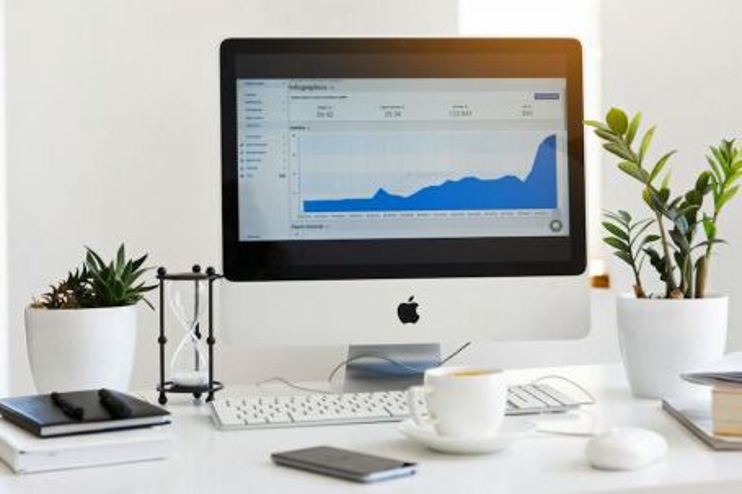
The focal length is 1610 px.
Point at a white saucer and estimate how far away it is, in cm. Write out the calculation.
Location: (468, 442)
Endpoints: (401, 432), (535, 429)
Size in the image = sqrt((535 - 401)^2 + (432 - 429)^2) = 134 px
True size: about 13.7 cm
Distance = focal length * true size / size in the image = 1610 * 13.7 / 134 = 164.6 cm
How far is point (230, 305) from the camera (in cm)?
207.9
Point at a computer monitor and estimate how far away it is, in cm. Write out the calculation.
Location: (403, 189)
Endpoints: (224, 189), (583, 189)
Size in the image = 583 - 224 = 359 px
True size: about 47.0 cm
Distance = focal length * true size / size in the image = 1610 * 47.0 / 359 = 210.8 cm
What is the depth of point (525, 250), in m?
2.127
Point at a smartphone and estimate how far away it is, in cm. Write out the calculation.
Location: (344, 463)
Endpoints: (271, 455), (415, 471)
Size in the image = sqrt((415 - 271)^2 + (471 - 455)^2) = 145 px
True size: about 14.3 cm
Distance = focal length * true size / size in the image = 1610 * 14.3 / 145 = 158.8 cm
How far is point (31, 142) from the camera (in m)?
2.586
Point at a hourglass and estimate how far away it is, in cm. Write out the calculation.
Location: (191, 336)
Endpoints: (188, 273), (189, 393)
Size in the image = sqrt((189 - 188)^2 + (393 - 273)^2) = 120 px
True size: about 15.1 cm
Distance = focal length * true size / size in the image = 1610 * 15.1 / 120 = 202.6 cm
